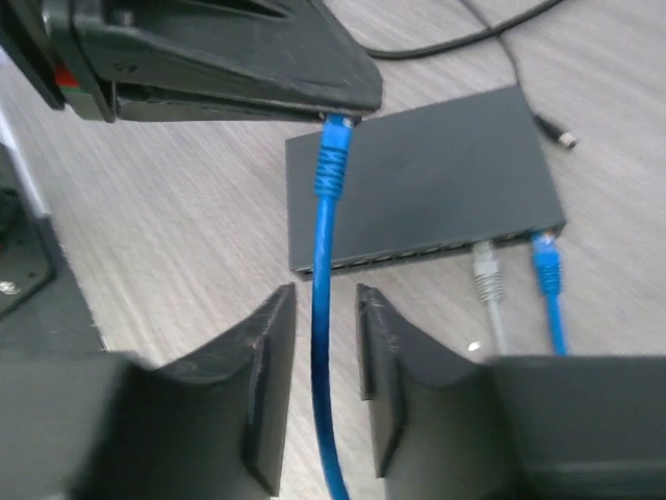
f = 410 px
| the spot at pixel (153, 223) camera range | 32.1 centimetres |
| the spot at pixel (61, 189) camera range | 36.7 centimetres |
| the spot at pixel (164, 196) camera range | 33.0 centimetres |
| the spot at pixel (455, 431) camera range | 4.4 centimetres |
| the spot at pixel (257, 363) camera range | 7.8 centimetres |
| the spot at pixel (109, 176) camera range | 35.6 centimetres |
